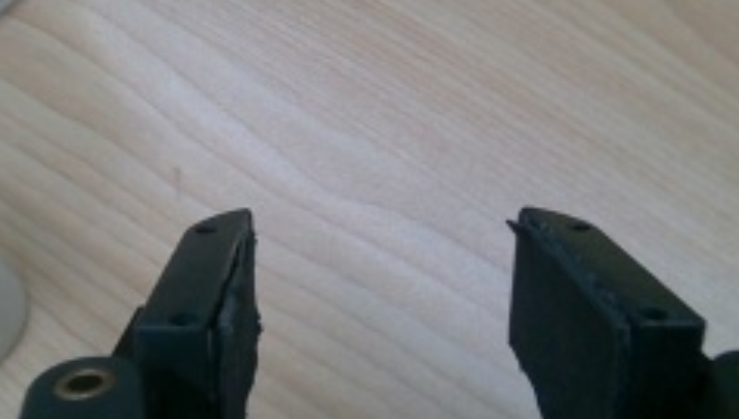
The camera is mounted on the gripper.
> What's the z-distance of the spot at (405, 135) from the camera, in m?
0.184 m.
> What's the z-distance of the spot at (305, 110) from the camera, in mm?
186 mm.
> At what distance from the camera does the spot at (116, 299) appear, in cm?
16.0 cm.
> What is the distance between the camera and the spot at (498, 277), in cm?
16.8 cm.
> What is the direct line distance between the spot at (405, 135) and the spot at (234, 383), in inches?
4.6 in.
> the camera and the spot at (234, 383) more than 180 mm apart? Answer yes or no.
No.
